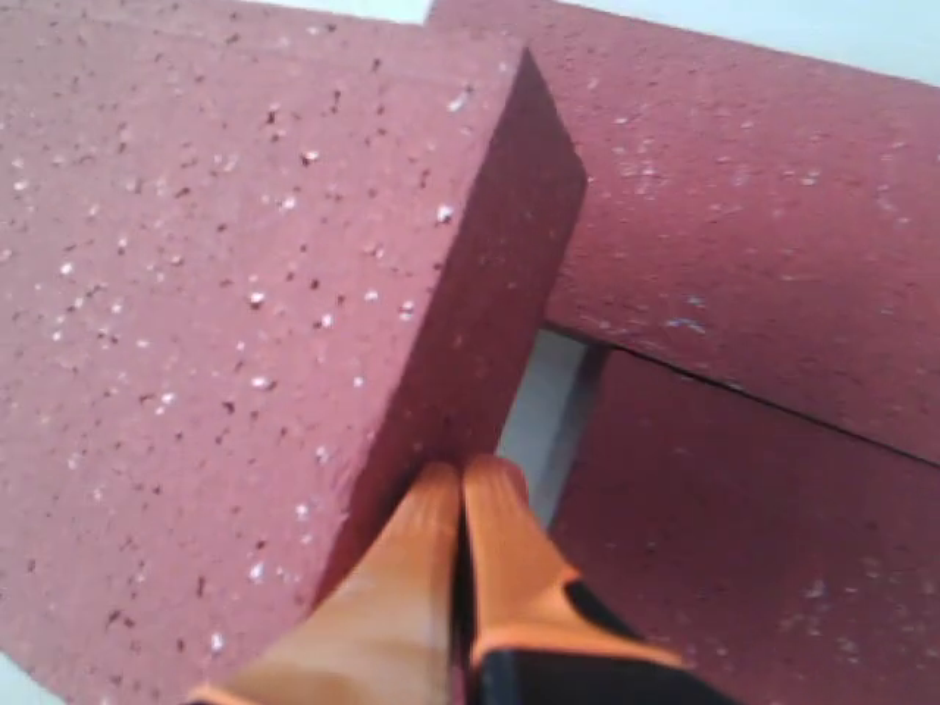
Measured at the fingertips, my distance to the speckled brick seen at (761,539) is 15.0 centimeters.
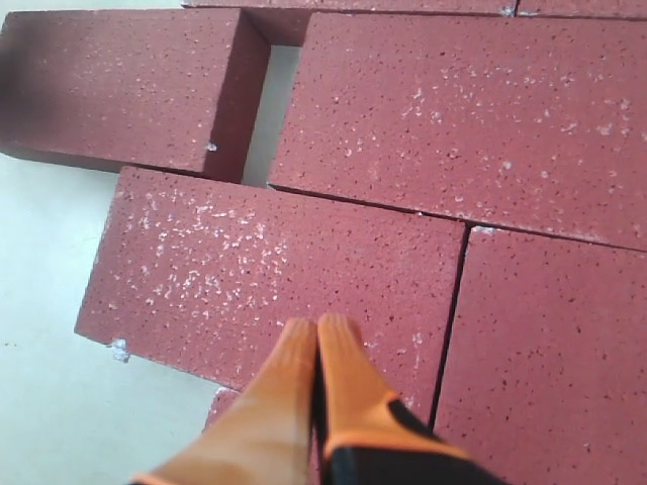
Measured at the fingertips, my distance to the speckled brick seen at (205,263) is 21.0 centimeters.
